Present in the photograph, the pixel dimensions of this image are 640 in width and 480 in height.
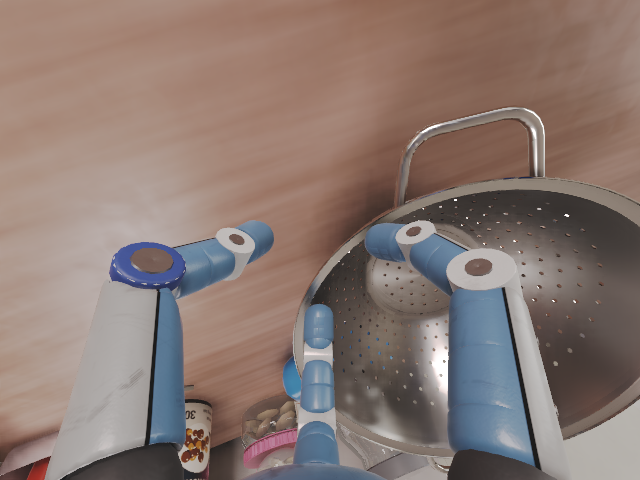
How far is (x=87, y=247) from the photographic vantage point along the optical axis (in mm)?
187

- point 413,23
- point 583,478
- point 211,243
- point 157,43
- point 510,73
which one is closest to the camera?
point 211,243

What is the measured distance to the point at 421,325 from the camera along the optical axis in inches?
10.95

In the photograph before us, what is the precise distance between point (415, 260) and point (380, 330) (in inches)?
7.96

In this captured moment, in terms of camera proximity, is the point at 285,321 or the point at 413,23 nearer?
the point at 413,23

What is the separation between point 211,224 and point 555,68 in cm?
31.7

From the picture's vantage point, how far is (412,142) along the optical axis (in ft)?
0.373

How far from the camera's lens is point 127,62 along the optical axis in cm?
13.2

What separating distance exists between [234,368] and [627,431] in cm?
169.2

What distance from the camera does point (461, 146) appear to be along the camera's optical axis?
225 mm

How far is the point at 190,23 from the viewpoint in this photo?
0.424 feet

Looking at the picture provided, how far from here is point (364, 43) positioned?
15.6 cm

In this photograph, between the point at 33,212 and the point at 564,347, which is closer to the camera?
the point at 33,212

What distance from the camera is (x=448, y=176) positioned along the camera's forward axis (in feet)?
0.798

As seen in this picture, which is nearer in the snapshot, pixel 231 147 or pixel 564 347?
pixel 231 147

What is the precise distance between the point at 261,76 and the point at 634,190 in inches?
21.35

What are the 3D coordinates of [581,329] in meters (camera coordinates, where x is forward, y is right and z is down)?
(0.193, 0.209, 0.071)

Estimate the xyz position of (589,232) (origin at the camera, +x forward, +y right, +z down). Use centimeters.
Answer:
(15.6, 17.4, -0.5)

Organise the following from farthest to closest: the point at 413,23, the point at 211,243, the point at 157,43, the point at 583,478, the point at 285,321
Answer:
1. the point at 583,478
2. the point at 285,321
3. the point at 413,23
4. the point at 157,43
5. the point at 211,243

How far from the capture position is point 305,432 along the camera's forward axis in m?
0.106

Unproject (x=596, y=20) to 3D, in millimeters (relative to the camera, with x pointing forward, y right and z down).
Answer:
(188, 215, -170)

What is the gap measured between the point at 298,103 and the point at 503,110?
119mm

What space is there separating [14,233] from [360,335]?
0.954 ft
